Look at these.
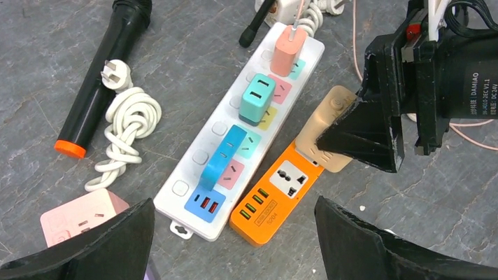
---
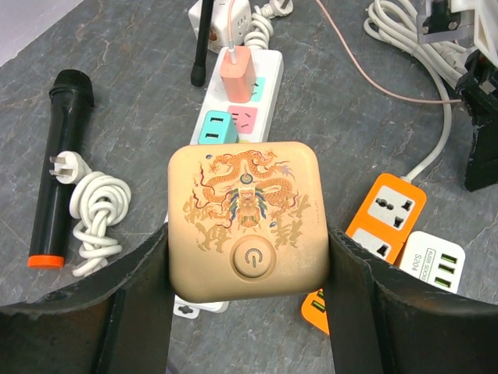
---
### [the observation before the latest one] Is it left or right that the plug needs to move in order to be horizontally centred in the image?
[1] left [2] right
2

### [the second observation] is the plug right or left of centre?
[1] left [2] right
1

